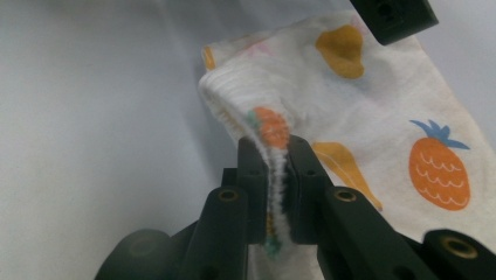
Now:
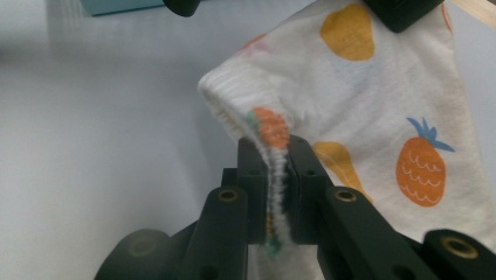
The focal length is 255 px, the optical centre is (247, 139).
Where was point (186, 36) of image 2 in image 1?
out of view
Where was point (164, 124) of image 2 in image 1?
[138, 60]
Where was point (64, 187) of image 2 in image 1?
[13, 126]
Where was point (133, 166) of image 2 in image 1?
[99, 107]
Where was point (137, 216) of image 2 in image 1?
[101, 164]
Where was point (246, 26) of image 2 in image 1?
out of view
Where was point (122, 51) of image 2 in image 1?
out of view
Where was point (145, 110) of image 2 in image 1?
[116, 42]
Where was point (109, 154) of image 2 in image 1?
[69, 91]
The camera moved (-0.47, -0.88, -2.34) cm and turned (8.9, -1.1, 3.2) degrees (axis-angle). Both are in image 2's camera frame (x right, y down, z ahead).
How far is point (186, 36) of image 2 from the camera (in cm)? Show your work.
In image 1: out of view, so can't triangulate
Depth: about 23.4 cm
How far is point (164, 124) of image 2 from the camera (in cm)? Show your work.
In image 1: (138, 60)
Lens distortion: small
Without the rotation = (138, 60) rotated by (-8.9, 1.1, -3.2) degrees = (144, 108)
Shift in x = 144 - 164 = -20 px
Pixels from centre = 144 - 247 = -103 px
Depth = (focal length * move right - pixels from centre * move ahead) / shift = (255 * (-0.47) - (-103) * (-2.34)) / (-20) = (-119.85 - 241.02) / (-20) = -360.87 / (-20) = 18.0 cm
